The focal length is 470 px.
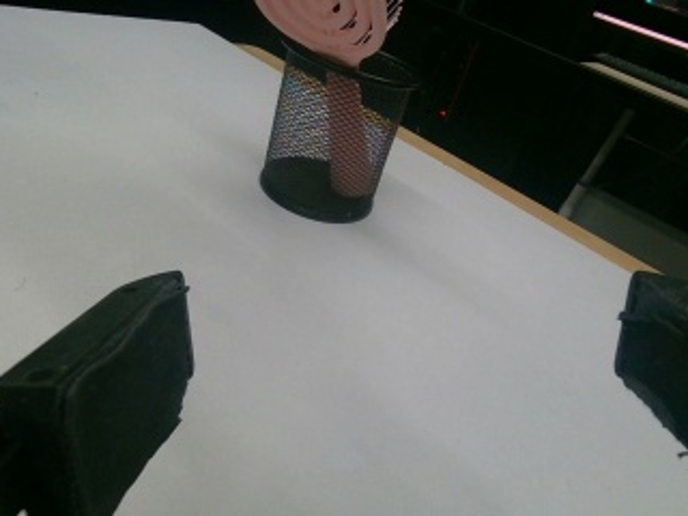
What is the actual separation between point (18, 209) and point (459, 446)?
0.778 ft

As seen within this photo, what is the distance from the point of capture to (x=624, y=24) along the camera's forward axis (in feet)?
4.333

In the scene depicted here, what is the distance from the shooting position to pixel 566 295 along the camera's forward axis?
32.6cm

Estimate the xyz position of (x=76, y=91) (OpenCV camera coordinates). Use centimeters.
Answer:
(-20.3, -12.6, 36.1)

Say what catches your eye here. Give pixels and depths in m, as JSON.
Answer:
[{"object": "pink utensil", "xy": [334, 24], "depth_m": 0.234}, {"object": "cup", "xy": [336, 138], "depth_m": 0.282}]

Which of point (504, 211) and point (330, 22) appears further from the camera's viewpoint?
point (504, 211)

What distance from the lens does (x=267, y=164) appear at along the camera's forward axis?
31.8 centimetres

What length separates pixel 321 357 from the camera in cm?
21.4

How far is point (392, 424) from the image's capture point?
7.68 inches

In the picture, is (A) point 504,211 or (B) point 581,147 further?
(B) point 581,147

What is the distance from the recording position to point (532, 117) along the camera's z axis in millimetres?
1589

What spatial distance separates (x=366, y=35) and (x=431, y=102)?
1.714 metres

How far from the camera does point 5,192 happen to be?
24.4 cm

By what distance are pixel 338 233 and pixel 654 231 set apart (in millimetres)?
1570

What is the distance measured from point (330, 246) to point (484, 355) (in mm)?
111

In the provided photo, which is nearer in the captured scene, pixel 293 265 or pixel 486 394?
pixel 486 394

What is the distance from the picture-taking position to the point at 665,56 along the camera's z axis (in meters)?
1.290

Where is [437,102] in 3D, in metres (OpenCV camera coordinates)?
(0.369, -0.611, 1.816)
